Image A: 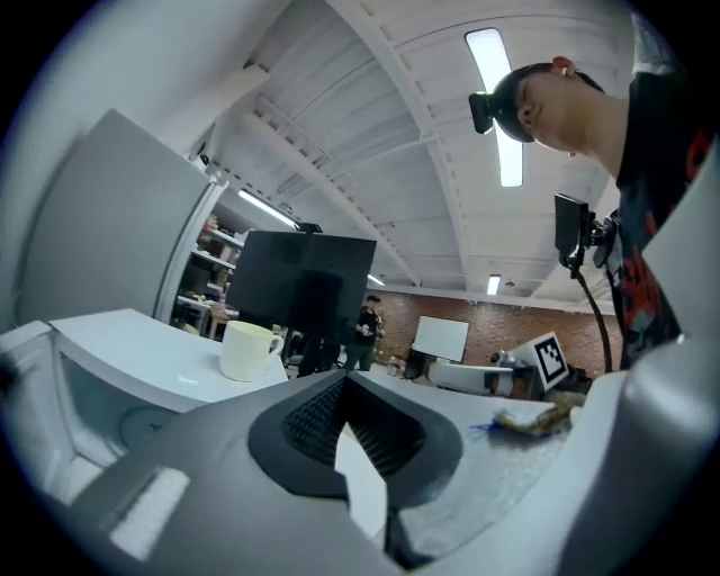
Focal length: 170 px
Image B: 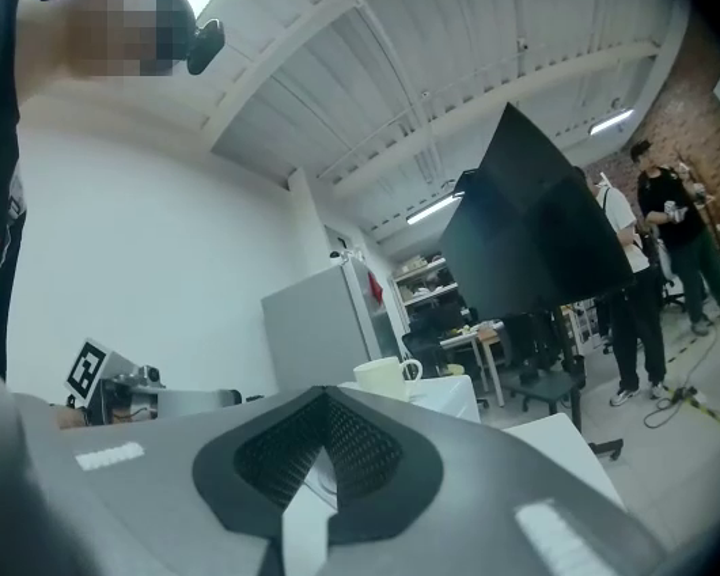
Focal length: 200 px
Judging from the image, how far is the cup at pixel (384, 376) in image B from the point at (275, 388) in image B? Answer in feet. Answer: The actual distance between the cup at pixel (384, 376) in image B and the point at (275, 388) in image B is close to 3 ft.
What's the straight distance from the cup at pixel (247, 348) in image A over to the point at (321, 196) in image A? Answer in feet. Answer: A straight line from the cup at pixel (247, 348) in image A to the point at (321, 196) in image A would be 10 ft long.
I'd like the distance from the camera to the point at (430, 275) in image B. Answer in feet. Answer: The distance from the camera to the point at (430, 275) in image B is 12 ft.
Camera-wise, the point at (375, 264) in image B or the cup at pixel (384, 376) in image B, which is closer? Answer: Comparing the point at (375, 264) in image B with the cup at pixel (384, 376) in image B, the nearer to the camera is the cup at pixel (384, 376) in image B.
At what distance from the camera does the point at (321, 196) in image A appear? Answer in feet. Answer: From the look of it, the point at (321, 196) in image A is 9 ft from the camera.
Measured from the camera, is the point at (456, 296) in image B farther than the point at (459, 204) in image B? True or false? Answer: true
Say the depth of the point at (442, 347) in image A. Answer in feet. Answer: The depth at the point at (442, 347) in image A is 12 ft.
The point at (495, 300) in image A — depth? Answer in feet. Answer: Along the camera's viewing axis, the point at (495, 300) in image A is 13 ft out.
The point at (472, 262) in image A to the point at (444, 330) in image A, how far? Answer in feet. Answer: The 3D distance between the point at (472, 262) in image A and the point at (444, 330) in image A comes to 6 ft.
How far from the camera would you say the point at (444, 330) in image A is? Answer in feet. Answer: Seen from the camera, the point at (444, 330) in image A lies at a depth of 12 ft.
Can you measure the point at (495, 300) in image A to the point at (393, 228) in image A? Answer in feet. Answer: The direct distance between the point at (495, 300) in image A and the point at (393, 228) in image A works out to 11 ft.
